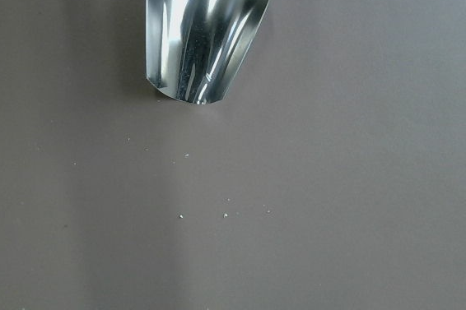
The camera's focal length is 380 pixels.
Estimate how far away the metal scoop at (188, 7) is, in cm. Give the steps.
Actual size ≈ 9.2 cm
Endpoints: (147, 4), (262, 14)
Size in the image = √((262 - 147)² + (14 - 4)²) = 115 px
Distance = focal length × actual size / size in the image = 380 × 9.2 / 115 = 30.4 cm
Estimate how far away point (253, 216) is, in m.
0.338
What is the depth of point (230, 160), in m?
0.338
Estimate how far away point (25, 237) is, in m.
0.351
